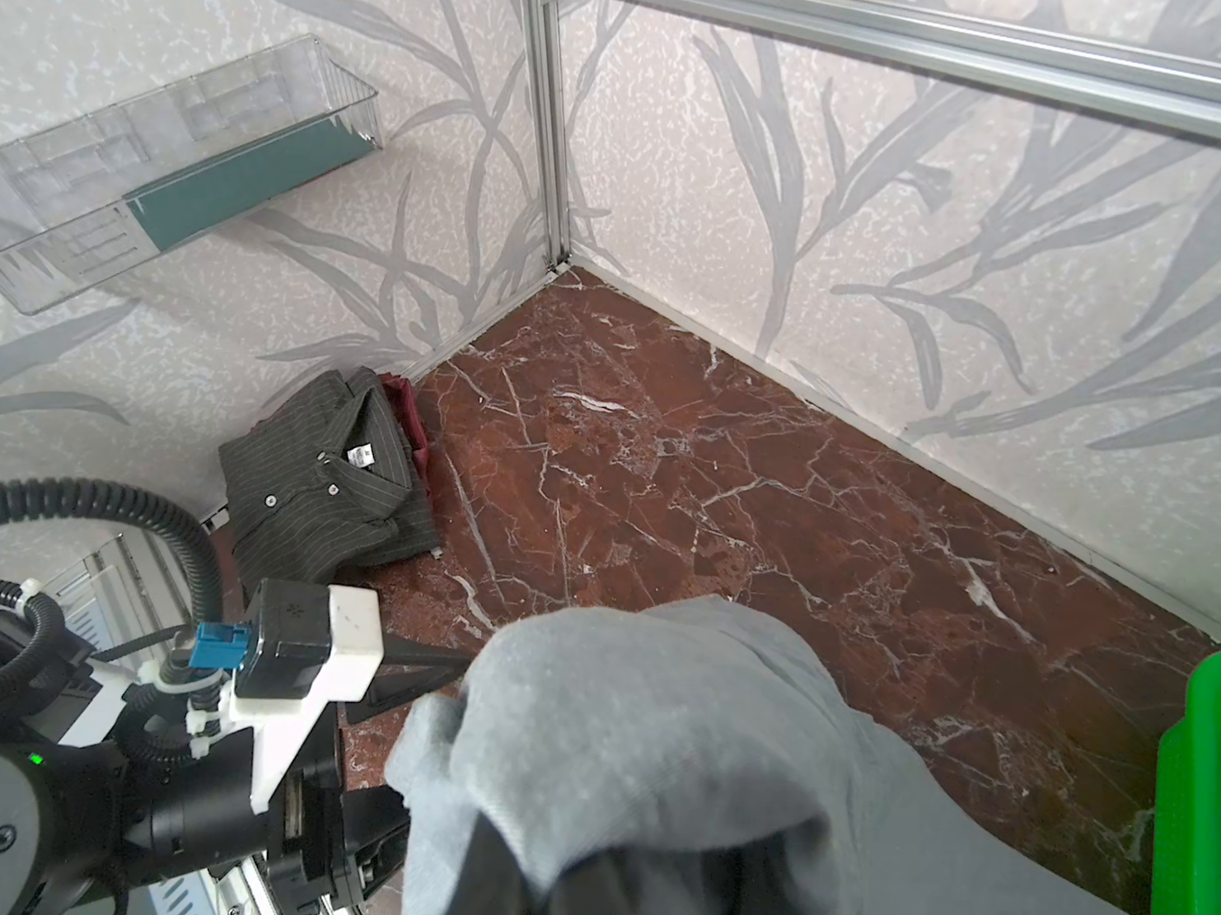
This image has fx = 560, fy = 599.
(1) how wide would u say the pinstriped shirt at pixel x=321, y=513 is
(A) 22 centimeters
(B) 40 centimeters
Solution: (A)
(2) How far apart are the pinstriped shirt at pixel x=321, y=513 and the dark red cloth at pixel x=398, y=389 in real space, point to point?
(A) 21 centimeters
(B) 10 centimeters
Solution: (A)
